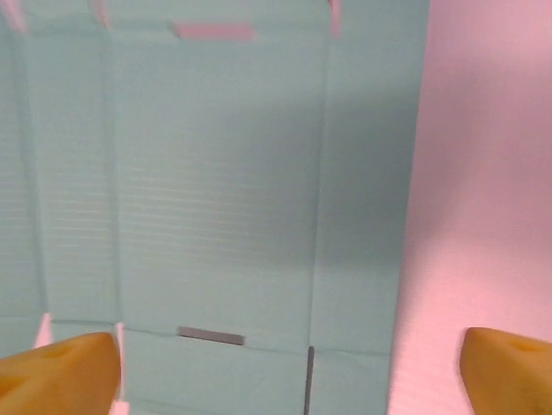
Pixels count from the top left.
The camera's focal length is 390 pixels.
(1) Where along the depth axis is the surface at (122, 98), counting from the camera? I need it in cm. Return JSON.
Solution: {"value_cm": 15.6}
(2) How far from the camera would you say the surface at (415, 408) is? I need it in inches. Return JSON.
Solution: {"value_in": 6.7}
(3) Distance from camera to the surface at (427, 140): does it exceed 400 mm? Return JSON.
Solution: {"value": false}
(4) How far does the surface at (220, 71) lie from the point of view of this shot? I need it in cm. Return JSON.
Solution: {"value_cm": 17.4}
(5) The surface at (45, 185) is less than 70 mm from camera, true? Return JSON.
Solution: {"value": false}
